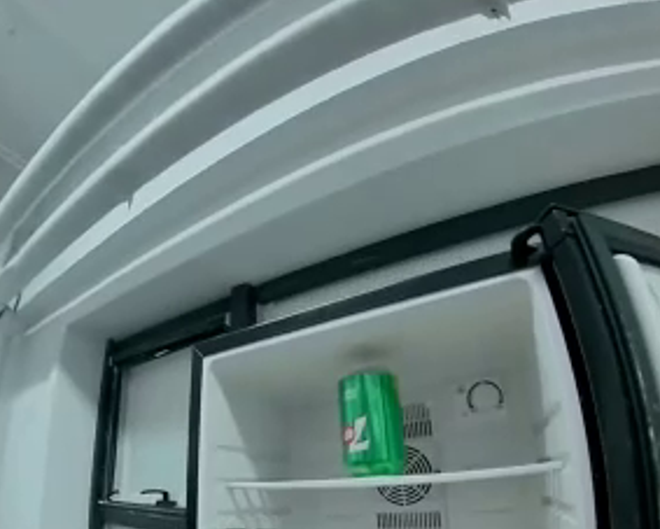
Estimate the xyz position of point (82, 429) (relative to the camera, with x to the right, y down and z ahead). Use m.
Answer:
(-1.184, 0.753, 1.288)

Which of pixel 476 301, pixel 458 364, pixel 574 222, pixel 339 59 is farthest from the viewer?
pixel 339 59

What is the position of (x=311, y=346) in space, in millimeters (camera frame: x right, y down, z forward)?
(-19, 89, 383)

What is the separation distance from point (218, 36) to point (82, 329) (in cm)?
150.0

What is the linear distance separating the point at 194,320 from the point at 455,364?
125.8 cm

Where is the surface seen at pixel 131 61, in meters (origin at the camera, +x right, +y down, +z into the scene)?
(-0.477, -0.556, 0.807)

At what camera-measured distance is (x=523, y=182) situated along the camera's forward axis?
103.4 cm

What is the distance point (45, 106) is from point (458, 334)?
9.231ft

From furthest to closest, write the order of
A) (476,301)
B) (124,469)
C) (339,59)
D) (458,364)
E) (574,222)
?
(124,469) → (339,59) → (458,364) → (476,301) → (574,222)

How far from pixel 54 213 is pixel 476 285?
4.894 feet

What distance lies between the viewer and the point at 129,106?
892 mm

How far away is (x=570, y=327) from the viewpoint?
25.0 centimetres

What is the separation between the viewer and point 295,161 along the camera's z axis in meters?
1.19

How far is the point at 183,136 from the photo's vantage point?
1.01m

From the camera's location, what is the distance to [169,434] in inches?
49.73

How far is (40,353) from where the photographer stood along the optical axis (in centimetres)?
148.4

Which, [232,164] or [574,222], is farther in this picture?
[232,164]

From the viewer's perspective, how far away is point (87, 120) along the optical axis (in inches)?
35.04

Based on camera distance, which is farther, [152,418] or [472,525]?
[152,418]

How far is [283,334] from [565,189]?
1.08 m

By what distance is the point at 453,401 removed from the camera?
0.46 metres

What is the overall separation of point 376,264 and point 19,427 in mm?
1955

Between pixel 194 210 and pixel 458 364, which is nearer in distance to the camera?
pixel 458 364
